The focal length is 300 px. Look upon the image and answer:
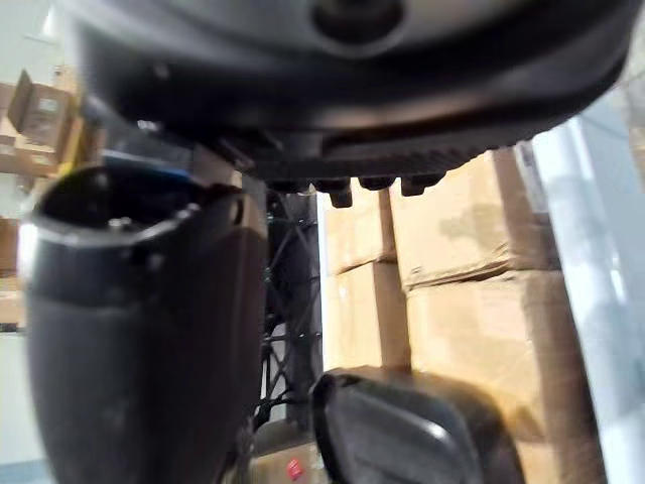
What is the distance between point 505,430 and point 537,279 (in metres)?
0.114

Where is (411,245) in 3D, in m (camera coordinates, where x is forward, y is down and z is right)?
(0.342, -0.002, 0.095)

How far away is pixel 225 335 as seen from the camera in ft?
0.201

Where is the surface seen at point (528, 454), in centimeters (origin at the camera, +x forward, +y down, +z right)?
(21.2, 14.6, 14.1)

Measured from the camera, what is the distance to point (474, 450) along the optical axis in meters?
0.216

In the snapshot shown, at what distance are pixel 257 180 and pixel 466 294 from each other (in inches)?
10.06

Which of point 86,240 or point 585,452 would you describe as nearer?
point 86,240

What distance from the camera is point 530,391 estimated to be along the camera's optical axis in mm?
218

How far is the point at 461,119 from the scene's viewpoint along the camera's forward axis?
0.170 feet

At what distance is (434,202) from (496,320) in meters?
0.133

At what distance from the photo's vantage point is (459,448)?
0.224 m

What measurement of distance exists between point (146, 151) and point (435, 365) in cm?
31.2

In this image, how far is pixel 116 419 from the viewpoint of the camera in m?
0.046

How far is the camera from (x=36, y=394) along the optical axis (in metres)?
0.046

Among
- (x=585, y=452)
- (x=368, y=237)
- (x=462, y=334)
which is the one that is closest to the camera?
(x=585, y=452)

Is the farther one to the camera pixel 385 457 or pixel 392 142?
pixel 385 457

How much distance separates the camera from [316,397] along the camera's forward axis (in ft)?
1.298

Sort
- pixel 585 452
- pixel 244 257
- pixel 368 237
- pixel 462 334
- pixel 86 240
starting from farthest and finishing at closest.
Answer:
pixel 368 237
pixel 462 334
pixel 585 452
pixel 244 257
pixel 86 240

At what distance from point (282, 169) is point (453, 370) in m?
0.281

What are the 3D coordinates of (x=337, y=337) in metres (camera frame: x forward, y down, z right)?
(0.434, 0.129, 0.013)

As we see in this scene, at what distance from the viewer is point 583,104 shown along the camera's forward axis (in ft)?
0.180

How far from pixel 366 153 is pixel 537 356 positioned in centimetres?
22.8

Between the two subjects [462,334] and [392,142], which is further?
[462,334]
